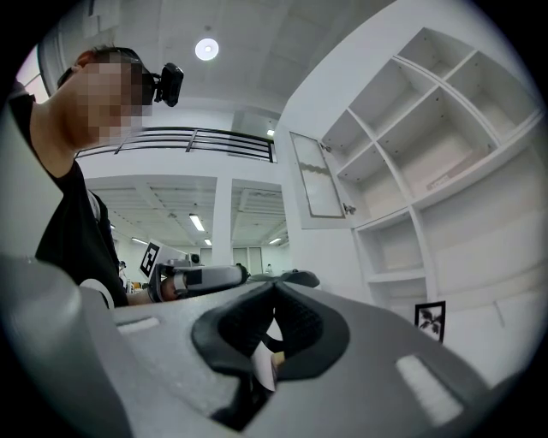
Of the two, the spot at (197, 194) and the spot at (347, 204), the one nearest the camera is the spot at (347, 204).
Of the two, the spot at (198, 292) and the spot at (174, 132), the one nearest the camera is the spot at (198, 292).
Of the two, the spot at (286, 190) and the spot at (303, 277), the one nearest the camera is the spot at (303, 277).
The depth at the spot at (300, 252) is 148 cm.
The 3D distance between the spot at (174, 132) and the spot at (300, 252) comes to 320 cm.
Going straight from the spot at (197, 194) to the spot at (198, 292) covers 280 cm.
The spot at (286, 190) and the spot at (303, 277) are 133 cm apart.
